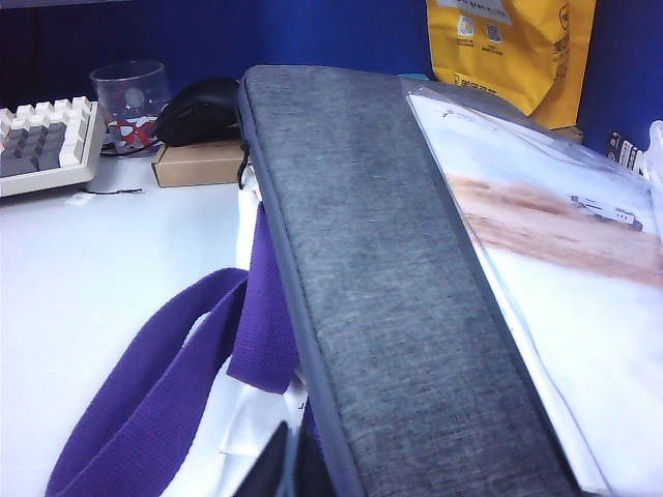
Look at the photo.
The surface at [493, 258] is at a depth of 21 cm.
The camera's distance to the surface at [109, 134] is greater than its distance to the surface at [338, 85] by 19 cm.
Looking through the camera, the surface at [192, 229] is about 42 cm away.
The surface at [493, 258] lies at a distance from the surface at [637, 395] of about 7 cm.
